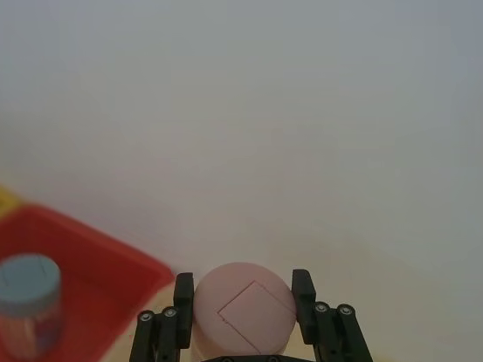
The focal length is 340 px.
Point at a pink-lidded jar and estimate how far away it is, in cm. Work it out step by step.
Location: (240, 315)
Edge pixels: (194, 312), (294, 306)
Apparent size = √((294 - 194)² + (312 - 306)²) = 100 px
True size ≈ 4.4 cm
Distance = focal length · true size / apparent size = 340 · 4.4 / 100 = 15.0 cm
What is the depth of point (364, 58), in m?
0.208
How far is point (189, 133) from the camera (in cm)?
27.2
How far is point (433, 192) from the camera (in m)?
0.224
